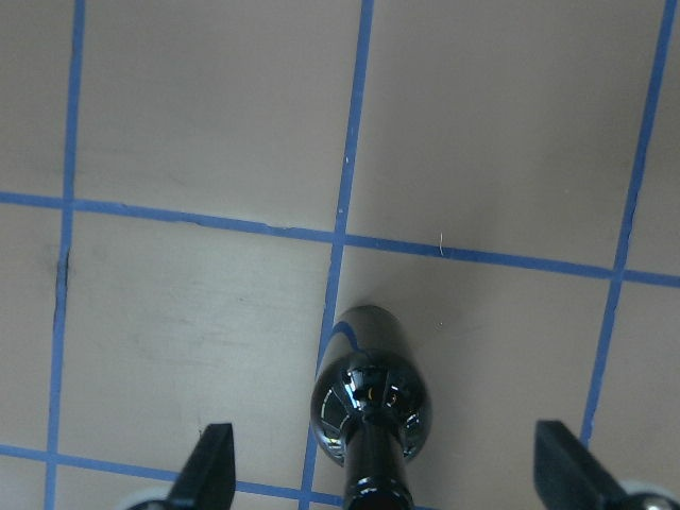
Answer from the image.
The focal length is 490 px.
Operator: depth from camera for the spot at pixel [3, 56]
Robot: Roughly 422 mm from the viewpoint.
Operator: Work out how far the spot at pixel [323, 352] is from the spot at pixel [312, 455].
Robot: ~98 mm
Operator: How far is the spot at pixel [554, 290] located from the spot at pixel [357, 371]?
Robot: Roughly 228 mm.
